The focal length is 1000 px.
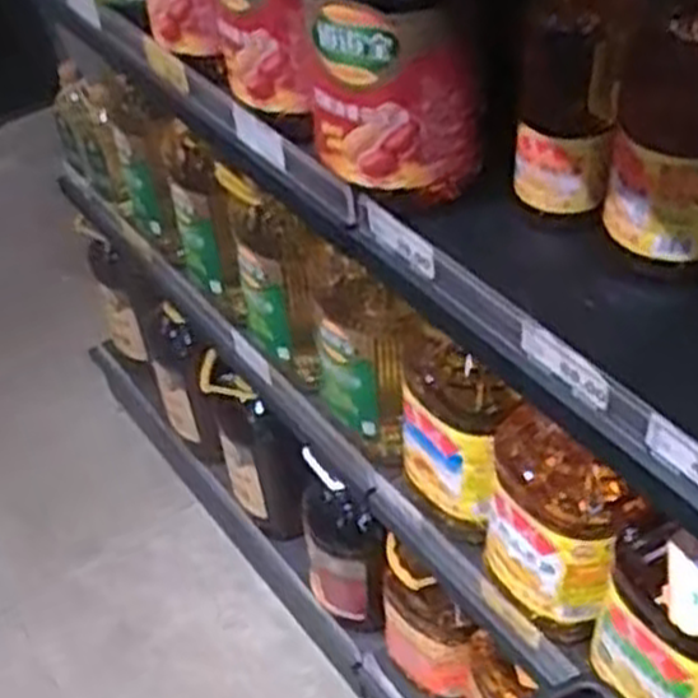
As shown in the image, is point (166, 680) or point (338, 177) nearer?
point (338, 177)

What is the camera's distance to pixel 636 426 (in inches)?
28.42

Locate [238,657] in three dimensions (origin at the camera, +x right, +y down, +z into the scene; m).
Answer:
(-0.182, 0.510, 1.612)

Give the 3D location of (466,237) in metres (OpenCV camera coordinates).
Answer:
(0.109, -0.102, 0.948)

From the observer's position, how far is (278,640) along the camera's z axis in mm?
1626

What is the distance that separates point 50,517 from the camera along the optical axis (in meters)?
1.77

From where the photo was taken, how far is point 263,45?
36.75 inches

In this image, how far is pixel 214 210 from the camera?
4.055ft

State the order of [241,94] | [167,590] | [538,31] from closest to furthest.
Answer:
1. [538,31]
2. [241,94]
3. [167,590]

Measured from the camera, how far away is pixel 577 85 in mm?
826

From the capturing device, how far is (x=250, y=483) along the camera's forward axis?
1.51 m

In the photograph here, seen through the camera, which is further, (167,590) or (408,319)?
(167,590)

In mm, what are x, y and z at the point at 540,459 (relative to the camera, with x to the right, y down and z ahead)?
(178, 103, 929)

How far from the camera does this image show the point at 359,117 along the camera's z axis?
853 mm

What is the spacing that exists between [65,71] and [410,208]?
28.91 inches

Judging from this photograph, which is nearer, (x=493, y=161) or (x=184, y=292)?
(x=493, y=161)

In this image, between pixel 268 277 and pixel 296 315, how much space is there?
67 mm

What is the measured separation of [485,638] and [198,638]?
0.60 meters

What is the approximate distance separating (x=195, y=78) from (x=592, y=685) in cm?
71.8

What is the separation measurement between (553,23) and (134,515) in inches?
48.59

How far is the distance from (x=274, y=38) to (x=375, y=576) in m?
0.70

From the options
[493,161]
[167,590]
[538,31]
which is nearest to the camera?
[538,31]

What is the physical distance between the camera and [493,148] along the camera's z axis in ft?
2.92
